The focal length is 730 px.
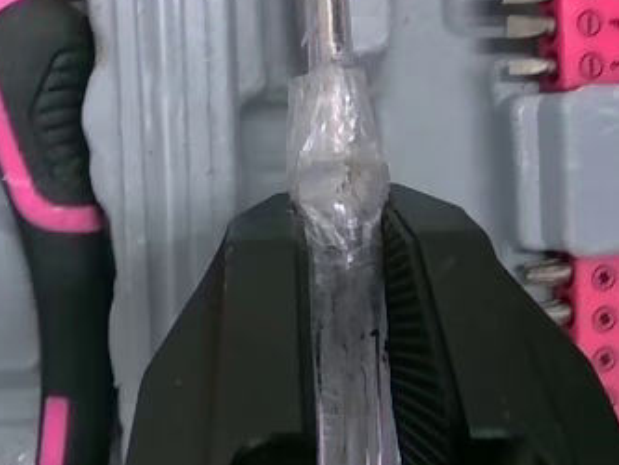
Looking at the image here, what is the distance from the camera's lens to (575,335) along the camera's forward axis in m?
0.14

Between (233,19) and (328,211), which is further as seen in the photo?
(233,19)

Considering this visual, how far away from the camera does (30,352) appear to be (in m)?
0.13

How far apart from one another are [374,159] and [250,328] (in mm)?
37

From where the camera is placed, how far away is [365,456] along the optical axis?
9.9cm

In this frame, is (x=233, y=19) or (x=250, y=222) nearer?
(x=250, y=222)

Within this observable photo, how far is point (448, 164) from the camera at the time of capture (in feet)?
0.44

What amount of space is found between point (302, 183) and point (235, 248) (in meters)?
0.02

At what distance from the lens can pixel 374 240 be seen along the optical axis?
0.09 metres

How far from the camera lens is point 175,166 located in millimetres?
121

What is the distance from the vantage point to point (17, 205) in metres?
0.12

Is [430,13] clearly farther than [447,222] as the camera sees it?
Yes

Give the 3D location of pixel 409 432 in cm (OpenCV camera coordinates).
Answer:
(1.0, 2.0, 7.7)

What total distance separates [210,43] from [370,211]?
0.151ft

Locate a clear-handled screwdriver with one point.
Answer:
(328,142)

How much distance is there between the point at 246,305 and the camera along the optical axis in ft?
0.23

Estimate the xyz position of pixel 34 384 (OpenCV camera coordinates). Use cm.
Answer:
(-4.8, 2.6, 13.0)
